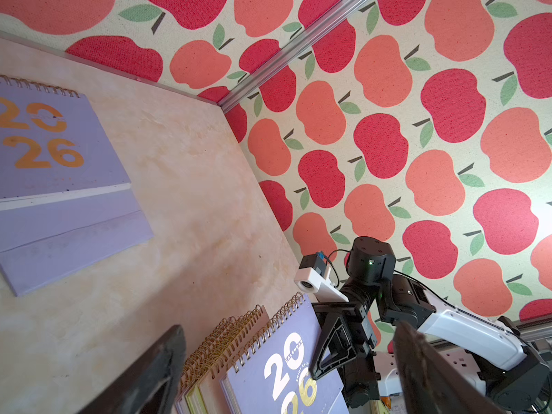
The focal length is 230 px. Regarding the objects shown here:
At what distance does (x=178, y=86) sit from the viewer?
0.616 meters

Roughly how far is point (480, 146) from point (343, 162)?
0.370 m

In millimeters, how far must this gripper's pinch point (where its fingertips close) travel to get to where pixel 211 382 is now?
202

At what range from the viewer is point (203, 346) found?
32.4 centimetres

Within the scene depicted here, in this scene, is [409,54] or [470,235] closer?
[409,54]

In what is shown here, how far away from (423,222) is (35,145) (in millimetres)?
845

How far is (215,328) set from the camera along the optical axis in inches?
14.41

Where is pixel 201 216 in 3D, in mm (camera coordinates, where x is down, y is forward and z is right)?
(16, 462, -144)

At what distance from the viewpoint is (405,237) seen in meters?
0.722

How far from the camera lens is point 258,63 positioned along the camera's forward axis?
72.0 centimetres

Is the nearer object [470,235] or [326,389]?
[326,389]

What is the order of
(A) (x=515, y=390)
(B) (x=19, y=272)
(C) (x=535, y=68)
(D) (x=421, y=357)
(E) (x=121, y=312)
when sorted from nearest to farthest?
(D) (x=421, y=357) < (B) (x=19, y=272) < (E) (x=121, y=312) < (A) (x=515, y=390) < (C) (x=535, y=68)

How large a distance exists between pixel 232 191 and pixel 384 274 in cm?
39.2

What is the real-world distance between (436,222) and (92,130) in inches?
32.90

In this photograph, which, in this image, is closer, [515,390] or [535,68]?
[515,390]

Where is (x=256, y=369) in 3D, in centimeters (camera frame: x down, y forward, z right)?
(15.3, 23.6, -1.9)

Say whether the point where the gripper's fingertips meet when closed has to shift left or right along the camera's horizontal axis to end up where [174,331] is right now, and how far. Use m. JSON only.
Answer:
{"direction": "left", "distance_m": 0.043}

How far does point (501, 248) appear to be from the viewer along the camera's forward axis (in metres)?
0.646

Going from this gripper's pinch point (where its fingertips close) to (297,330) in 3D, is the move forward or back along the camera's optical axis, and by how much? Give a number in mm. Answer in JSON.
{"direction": "forward", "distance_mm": 194}

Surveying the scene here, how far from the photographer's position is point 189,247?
0.404m

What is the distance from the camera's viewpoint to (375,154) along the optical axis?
0.700 m

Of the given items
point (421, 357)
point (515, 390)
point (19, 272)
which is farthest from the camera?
point (515, 390)

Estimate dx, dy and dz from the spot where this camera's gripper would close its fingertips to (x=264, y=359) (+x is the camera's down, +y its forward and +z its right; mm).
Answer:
(101, 150, -16)

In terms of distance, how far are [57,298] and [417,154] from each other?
0.796 metres

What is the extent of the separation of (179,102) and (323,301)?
0.522m

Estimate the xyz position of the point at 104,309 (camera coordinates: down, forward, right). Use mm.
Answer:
(106, 264, -188)

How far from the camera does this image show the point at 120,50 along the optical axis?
435 mm
